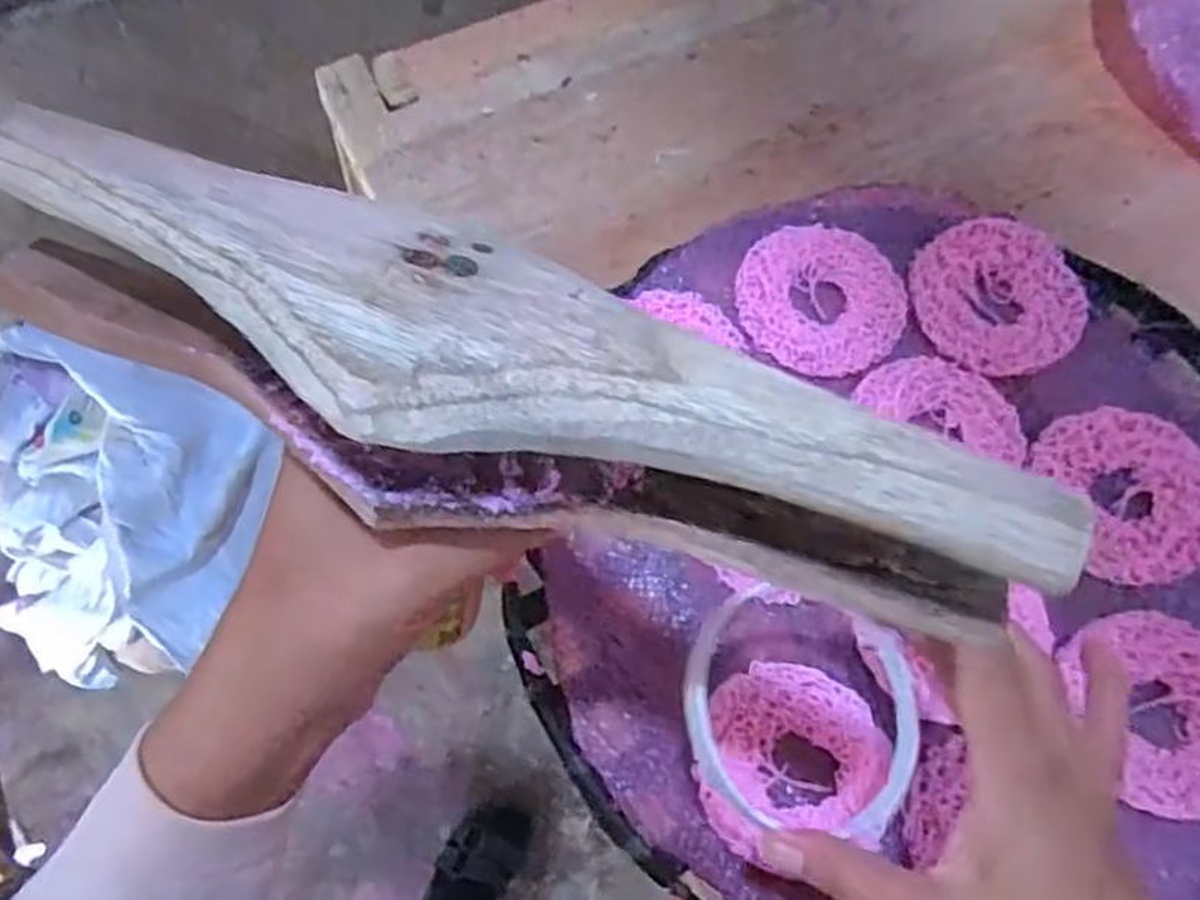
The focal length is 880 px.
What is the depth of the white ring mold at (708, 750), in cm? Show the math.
Edges: (767, 589), (767, 830)
Real size ≈ 8.6 cm
Size in the image = 830 − 589 = 241 px
Distance from the camera = focal length × real size ÷ size in the image = 880 × 8.6 ÷ 241 = 31.4 cm
